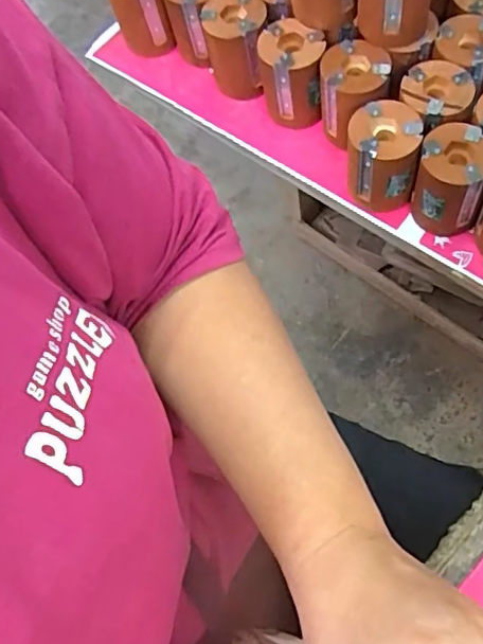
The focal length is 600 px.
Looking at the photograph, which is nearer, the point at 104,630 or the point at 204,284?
the point at 104,630

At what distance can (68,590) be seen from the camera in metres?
0.212

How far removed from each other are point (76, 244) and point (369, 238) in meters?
0.935

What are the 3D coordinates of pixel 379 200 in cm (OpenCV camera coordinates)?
(16.5, -14.2, 68.9)

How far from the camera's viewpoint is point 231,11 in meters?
0.731

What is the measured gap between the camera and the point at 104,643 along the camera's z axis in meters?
0.229

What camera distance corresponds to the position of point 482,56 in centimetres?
65.4

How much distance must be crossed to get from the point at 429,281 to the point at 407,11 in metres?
0.542

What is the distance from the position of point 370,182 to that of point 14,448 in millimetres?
554

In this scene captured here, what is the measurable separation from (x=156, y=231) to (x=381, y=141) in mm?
409

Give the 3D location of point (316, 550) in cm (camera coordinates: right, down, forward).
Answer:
(3.2, 9.4, 24.5)

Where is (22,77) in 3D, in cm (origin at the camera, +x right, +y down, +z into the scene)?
(-7.0, -8.0, 20.6)

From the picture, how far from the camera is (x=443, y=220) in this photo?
0.665 m

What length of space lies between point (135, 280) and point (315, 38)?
0.545m

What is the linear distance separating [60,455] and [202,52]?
0.736 m

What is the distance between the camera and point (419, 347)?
3.692 feet

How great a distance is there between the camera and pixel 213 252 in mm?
298

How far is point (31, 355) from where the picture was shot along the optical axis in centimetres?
19.8

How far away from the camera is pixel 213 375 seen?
28.6 cm
